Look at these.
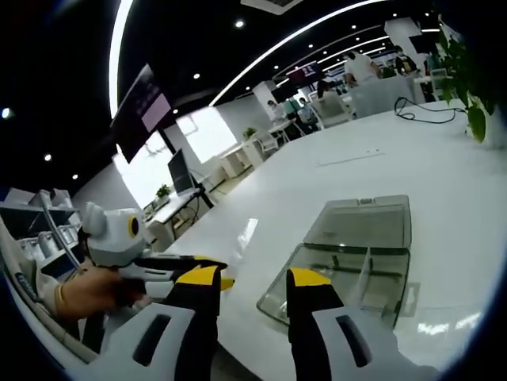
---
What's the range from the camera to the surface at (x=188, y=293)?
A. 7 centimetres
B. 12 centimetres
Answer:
A.
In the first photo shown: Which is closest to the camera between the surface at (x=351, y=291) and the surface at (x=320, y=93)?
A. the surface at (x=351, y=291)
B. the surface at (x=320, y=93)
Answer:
A.
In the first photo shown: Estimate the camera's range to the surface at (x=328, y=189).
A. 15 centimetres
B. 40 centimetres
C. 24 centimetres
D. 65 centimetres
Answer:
B.
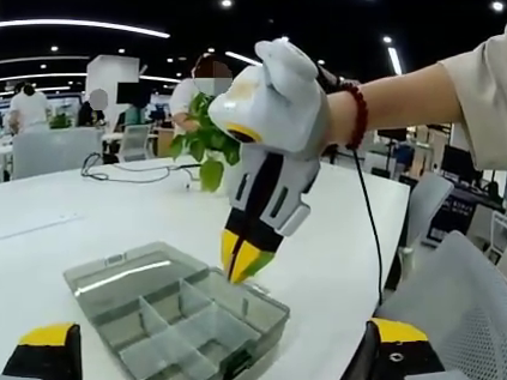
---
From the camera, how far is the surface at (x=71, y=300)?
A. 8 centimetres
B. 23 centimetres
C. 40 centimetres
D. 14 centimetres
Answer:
B.
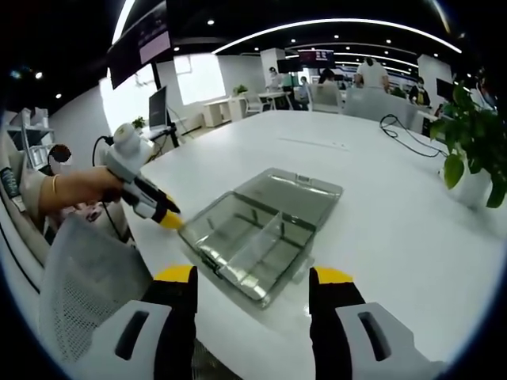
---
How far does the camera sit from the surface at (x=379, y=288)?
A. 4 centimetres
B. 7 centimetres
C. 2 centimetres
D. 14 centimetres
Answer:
D.
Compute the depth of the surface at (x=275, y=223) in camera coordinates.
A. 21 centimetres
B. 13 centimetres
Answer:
A.
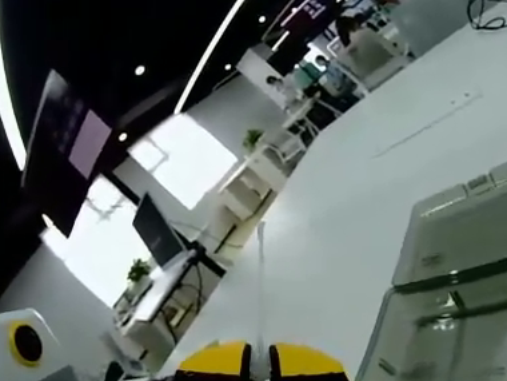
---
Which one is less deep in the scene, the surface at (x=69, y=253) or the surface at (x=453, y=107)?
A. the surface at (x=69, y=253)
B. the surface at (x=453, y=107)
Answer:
B.
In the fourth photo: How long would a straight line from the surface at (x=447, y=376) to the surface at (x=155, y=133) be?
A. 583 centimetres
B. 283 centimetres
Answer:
A.
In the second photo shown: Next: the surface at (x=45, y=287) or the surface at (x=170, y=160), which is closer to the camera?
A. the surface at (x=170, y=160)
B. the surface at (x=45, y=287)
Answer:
B.
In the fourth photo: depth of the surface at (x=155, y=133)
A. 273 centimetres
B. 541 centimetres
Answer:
B.
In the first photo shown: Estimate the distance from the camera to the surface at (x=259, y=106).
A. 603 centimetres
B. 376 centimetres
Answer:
A.
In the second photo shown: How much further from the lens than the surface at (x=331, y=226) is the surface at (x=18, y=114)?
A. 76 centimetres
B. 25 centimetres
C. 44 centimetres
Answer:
A.
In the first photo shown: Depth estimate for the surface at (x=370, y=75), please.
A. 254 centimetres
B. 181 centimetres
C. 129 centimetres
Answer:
C.
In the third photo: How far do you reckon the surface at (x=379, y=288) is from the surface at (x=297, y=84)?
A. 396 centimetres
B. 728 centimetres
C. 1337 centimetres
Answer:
A.
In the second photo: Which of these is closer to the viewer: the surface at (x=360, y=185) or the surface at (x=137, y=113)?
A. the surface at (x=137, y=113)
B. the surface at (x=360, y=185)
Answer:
B.
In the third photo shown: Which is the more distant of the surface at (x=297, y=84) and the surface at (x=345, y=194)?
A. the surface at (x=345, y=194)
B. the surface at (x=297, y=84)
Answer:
B.
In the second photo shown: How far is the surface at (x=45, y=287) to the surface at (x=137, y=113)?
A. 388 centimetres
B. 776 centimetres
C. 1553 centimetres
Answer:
A.
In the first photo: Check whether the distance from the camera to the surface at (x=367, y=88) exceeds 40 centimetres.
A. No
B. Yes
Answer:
B.
